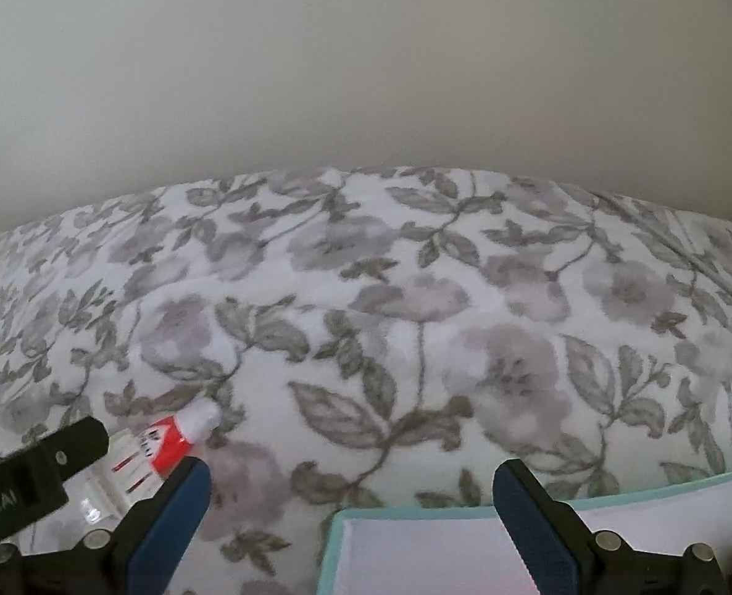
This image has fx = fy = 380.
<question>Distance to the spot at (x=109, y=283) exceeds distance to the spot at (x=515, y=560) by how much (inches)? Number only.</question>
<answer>6.4</answer>
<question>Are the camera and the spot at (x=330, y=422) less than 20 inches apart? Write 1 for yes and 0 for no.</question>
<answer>1</answer>
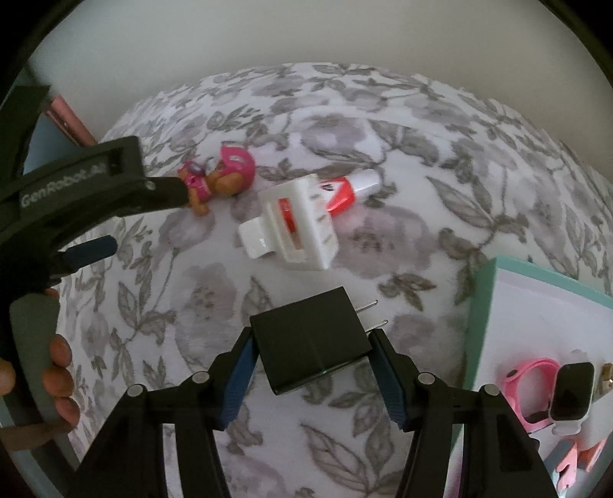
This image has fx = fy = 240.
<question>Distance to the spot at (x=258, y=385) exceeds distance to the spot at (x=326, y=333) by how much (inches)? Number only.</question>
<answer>0.9</answer>
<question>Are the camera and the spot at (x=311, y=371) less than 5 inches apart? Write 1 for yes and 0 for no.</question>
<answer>1</answer>
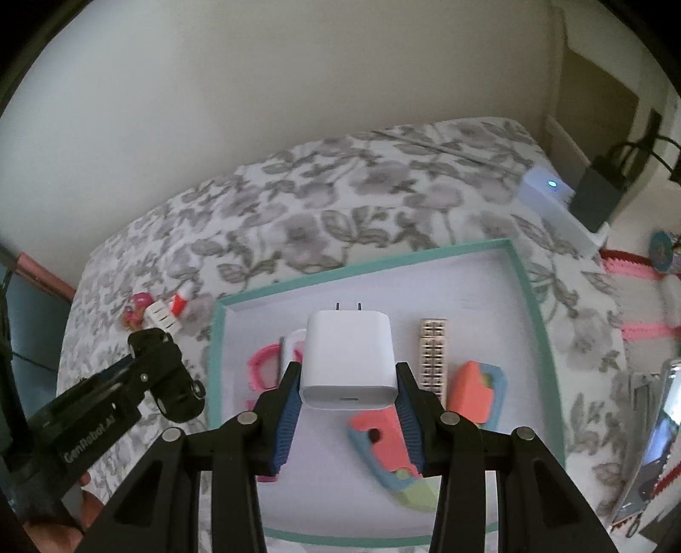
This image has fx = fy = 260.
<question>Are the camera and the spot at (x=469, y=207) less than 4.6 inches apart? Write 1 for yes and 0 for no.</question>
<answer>0</answer>
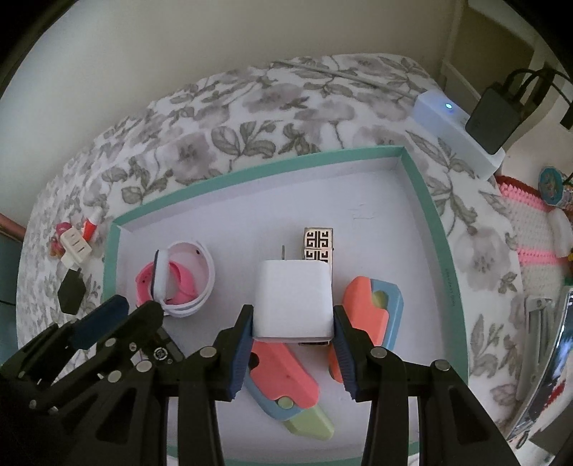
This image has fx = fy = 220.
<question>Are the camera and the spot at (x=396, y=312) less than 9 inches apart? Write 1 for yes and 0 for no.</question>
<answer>1</answer>
